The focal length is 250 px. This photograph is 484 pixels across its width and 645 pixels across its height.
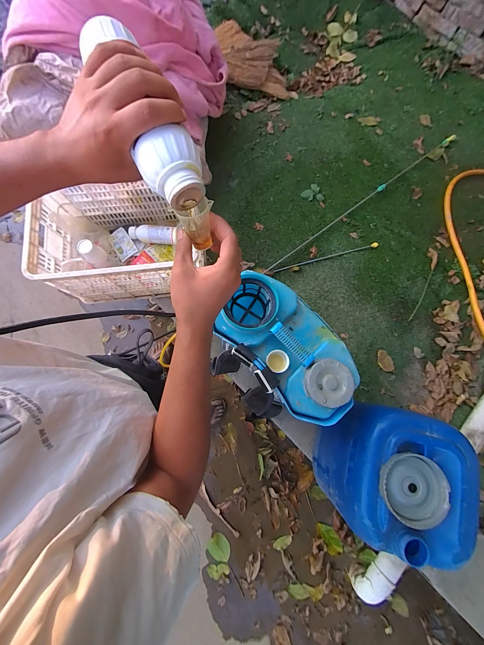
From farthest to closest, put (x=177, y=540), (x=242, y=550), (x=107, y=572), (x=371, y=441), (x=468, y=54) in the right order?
(x=468, y=54) → (x=242, y=550) → (x=371, y=441) → (x=177, y=540) → (x=107, y=572)

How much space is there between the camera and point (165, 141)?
0.253 meters

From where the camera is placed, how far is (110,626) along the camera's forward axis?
16.0 cm

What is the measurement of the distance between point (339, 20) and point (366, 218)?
1.401m

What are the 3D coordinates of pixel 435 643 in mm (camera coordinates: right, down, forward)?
(831, 1379, 1086)

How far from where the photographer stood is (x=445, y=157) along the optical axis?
1304mm

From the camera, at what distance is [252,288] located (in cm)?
60.7

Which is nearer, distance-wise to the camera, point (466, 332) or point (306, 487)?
point (466, 332)

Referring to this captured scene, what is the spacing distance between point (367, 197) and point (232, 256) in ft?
3.942

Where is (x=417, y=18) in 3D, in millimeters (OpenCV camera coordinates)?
(1013, -1757, 1458)

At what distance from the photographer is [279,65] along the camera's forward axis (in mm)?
1512

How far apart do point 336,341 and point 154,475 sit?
430 mm

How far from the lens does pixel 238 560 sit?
119.3 cm

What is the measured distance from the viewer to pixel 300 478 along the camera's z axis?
1.276 meters

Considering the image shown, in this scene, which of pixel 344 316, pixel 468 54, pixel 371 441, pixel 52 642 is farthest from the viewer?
pixel 468 54

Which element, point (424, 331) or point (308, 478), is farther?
point (308, 478)

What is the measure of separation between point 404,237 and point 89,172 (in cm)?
130.2

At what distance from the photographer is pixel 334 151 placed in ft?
4.160

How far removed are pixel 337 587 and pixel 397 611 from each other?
26.0cm

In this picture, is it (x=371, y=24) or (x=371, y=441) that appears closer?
(x=371, y=441)

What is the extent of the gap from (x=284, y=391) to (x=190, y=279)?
1.141 ft

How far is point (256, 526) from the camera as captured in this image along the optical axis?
1223mm

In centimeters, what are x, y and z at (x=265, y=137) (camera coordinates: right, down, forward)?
(11.9, -94.4, 128.7)
